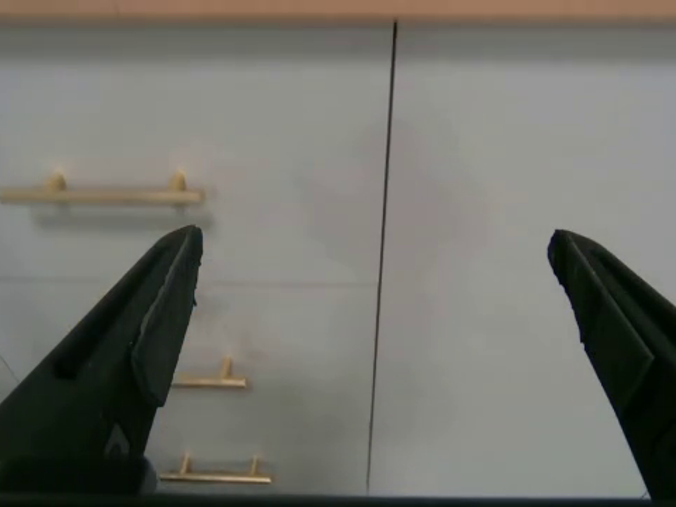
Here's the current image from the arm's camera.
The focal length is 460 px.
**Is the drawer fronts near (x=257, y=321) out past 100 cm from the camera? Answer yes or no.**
No.

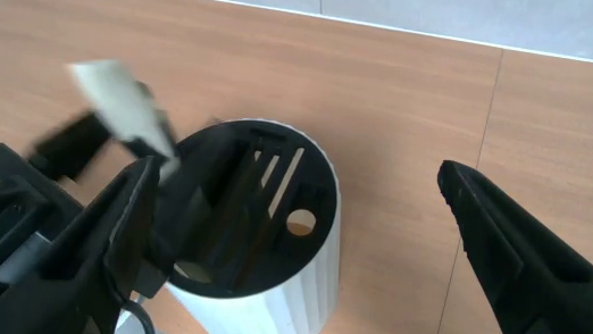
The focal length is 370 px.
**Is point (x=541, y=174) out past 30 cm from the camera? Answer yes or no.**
Yes.

